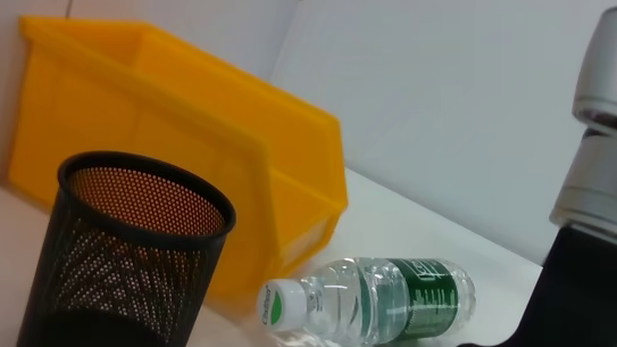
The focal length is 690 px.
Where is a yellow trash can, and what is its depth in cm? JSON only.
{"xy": [108, 84], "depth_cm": 43.6}
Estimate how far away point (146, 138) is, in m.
0.44
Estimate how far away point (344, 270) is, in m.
0.46
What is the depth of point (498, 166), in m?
0.81
